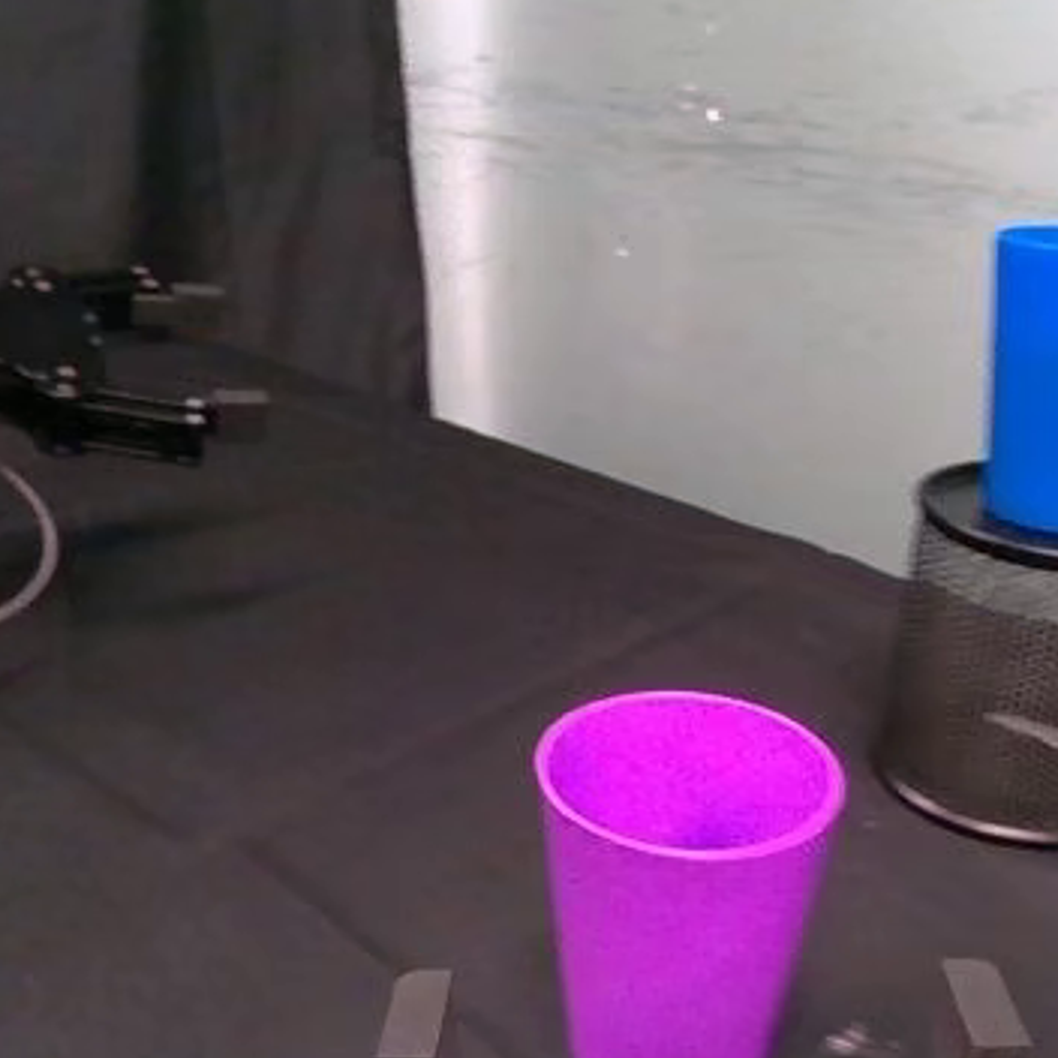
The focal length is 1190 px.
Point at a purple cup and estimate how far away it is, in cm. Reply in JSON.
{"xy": [692, 804], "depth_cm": 28.1}
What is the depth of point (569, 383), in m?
1.08
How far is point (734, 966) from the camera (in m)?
0.23
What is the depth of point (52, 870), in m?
0.33
